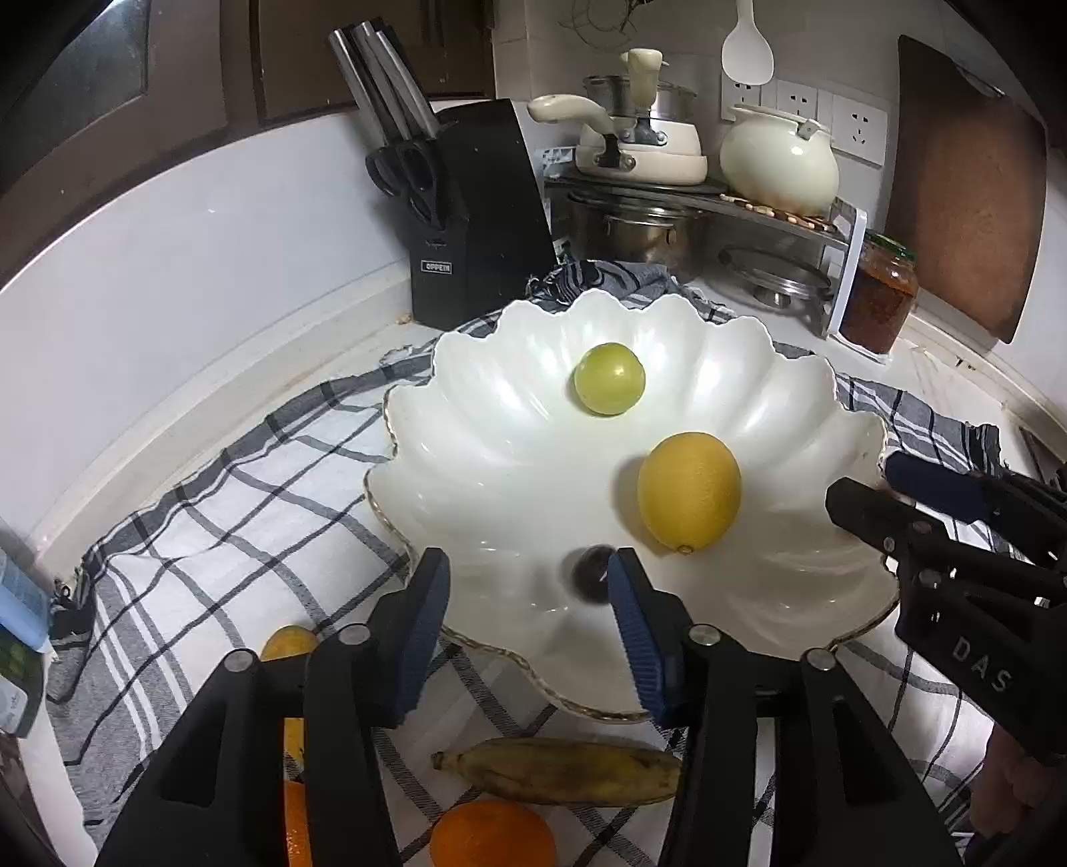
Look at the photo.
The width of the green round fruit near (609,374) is 4.7 centimetres.
